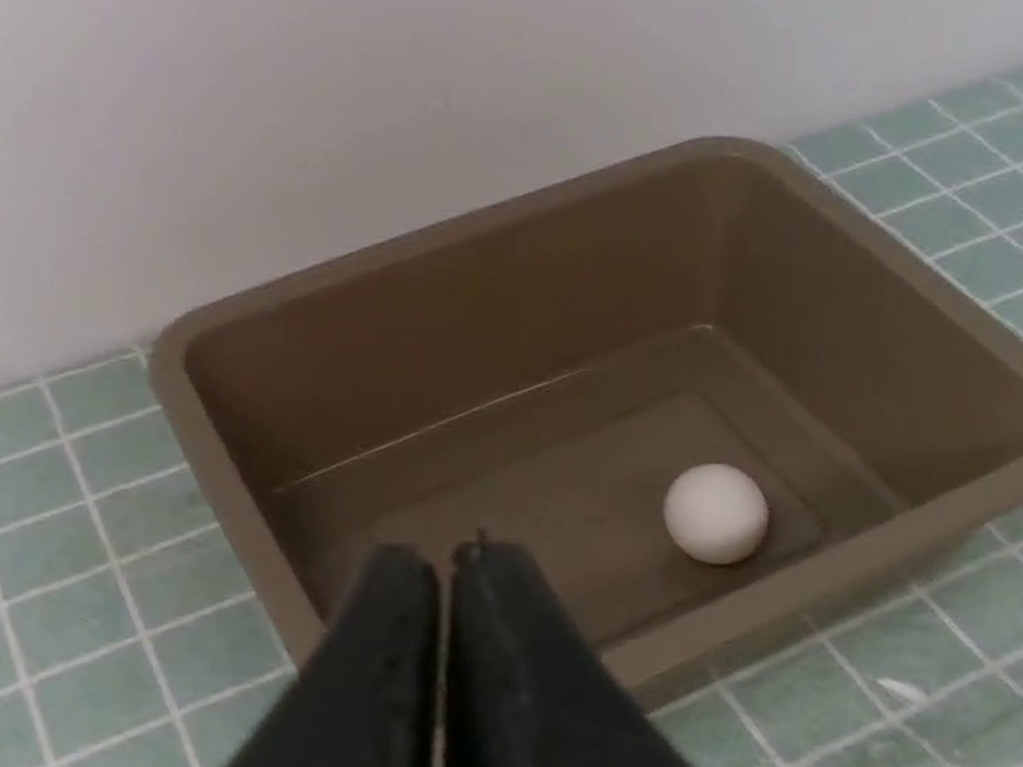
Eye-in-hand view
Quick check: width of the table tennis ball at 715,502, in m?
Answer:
I'd put it at 0.040 m.
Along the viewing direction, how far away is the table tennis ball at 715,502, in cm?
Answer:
The table tennis ball at 715,502 sits about 54.6 cm away.
